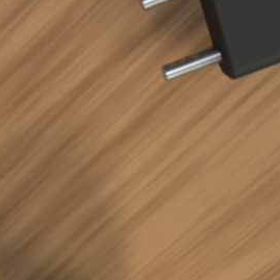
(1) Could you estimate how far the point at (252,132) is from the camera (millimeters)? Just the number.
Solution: 177
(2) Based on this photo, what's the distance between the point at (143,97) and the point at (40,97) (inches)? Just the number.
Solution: 1.1
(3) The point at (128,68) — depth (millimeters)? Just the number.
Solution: 167
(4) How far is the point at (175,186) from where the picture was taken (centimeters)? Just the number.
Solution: 17.9
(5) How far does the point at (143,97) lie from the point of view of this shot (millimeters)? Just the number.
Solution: 170
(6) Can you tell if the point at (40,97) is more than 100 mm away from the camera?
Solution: yes
